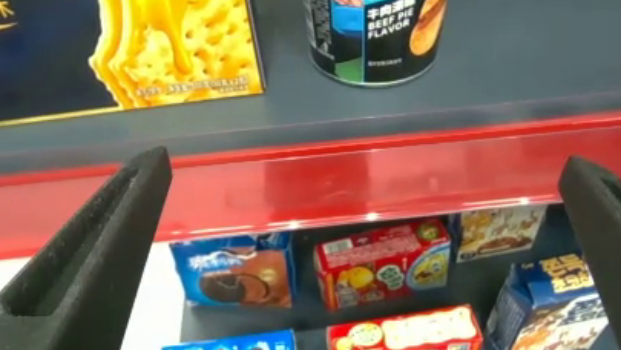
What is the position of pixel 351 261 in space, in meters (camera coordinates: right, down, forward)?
(0.049, 0.103, 0.588)

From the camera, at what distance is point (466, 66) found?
27.4 centimetres

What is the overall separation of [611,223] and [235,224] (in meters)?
0.20

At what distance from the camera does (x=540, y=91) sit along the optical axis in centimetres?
25.7

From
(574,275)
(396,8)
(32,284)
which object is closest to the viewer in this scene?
(32,284)

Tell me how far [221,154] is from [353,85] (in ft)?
0.27

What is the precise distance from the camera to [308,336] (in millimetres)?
604

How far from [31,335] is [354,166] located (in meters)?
0.19

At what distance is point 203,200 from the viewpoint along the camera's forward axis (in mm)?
258

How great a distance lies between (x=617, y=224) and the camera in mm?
98

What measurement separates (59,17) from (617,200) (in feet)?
0.77

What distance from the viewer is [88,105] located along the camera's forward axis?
0.885 ft

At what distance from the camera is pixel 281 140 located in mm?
259

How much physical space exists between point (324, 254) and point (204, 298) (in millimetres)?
176

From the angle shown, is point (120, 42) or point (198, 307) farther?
point (198, 307)

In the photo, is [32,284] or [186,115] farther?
[186,115]

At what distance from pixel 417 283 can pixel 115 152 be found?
46.9 centimetres

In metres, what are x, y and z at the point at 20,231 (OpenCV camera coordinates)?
(-0.151, 0.029, 0.262)

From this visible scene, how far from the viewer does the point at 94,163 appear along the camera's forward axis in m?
0.26

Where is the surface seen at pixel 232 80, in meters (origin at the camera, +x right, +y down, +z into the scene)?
(-0.041, -0.050, 0.270)

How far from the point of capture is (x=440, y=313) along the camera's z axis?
53.3 cm

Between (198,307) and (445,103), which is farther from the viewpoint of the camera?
(198,307)

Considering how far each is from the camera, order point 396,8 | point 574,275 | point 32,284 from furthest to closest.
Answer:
1. point 574,275
2. point 396,8
3. point 32,284
